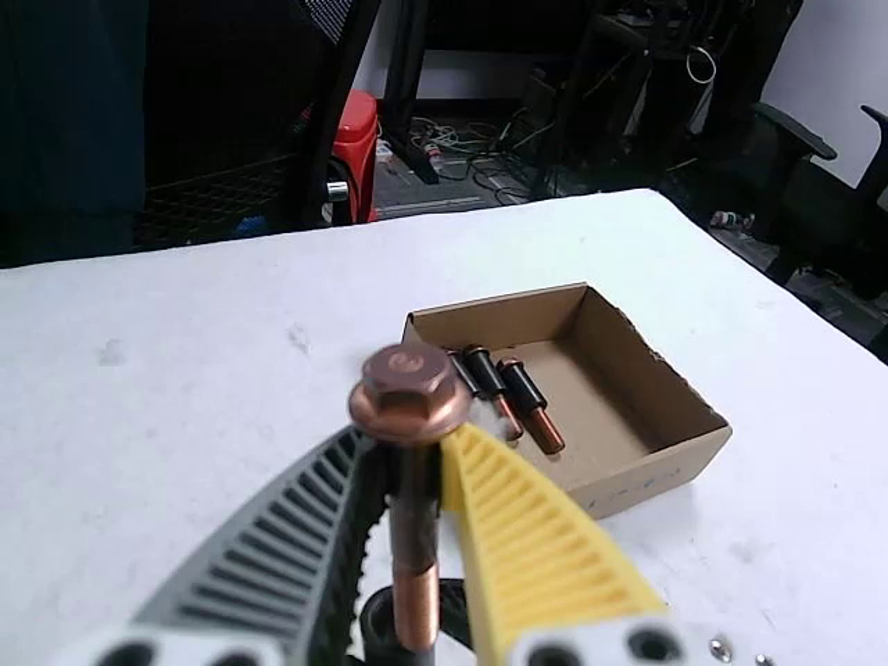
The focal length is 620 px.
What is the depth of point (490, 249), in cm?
58.4
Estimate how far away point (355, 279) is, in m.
0.507
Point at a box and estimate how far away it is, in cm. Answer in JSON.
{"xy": [640, 430], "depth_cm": 42.7}
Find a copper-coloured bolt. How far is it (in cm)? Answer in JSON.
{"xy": [408, 401], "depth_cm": 10.8}
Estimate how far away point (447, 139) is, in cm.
238.2
